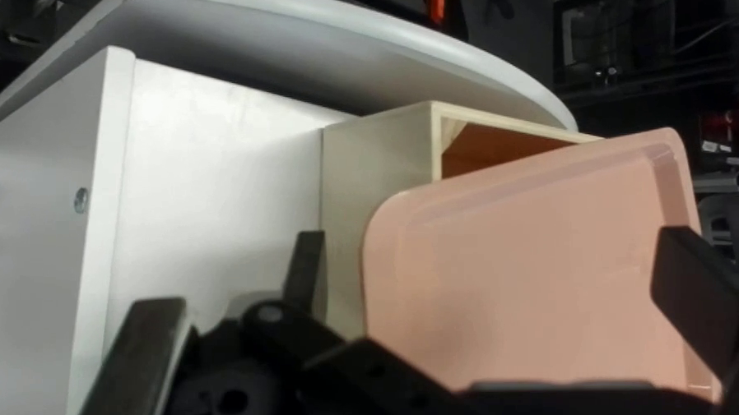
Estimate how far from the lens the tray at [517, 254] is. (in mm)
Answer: 217
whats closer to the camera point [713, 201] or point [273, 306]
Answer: point [273, 306]
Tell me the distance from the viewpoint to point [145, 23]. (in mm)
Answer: 208
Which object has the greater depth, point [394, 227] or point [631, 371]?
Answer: point [631, 371]
